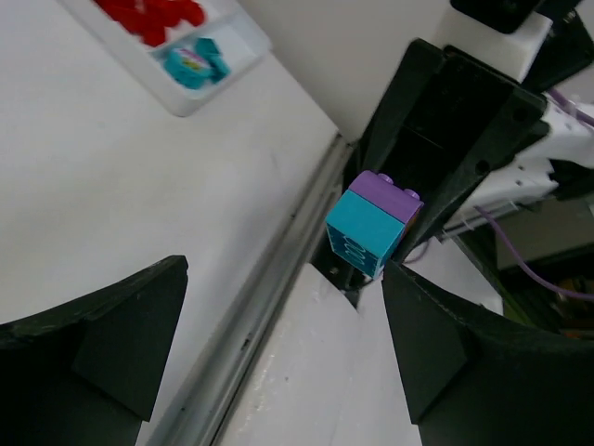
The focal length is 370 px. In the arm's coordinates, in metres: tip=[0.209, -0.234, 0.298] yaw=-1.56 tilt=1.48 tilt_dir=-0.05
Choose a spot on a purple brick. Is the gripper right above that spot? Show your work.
Purple brick: pixel (369, 186)
Spot straight below the gripper: (101, 373)
Gap right in the picture ≈ 0.032 m
Gap up in the picture ≈ 0.044 m
Picture right, in the arm's axes = (cos(yaw), sin(yaw)) = (cos(-1.56), sin(-1.56)) = (0.011, -1.000)
Picture up, in the arm's axes = (-sin(yaw), cos(yaw)) = (1.000, 0.011)
Move = gap right * picture right + gap up * picture up = 0.032 * (0.011, -1.000) + 0.044 * (1.000, 0.011) = (0.044, -0.032) m
New position = tip + move = (0.209, -0.234) + (0.044, -0.032) = (0.253, -0.266) m
Length of the move = sqrt(0.044^2 + (-0.032)^2) = 0.054 m
Lined up (within 0.02 m)? 0.054 >= 0.02, so no
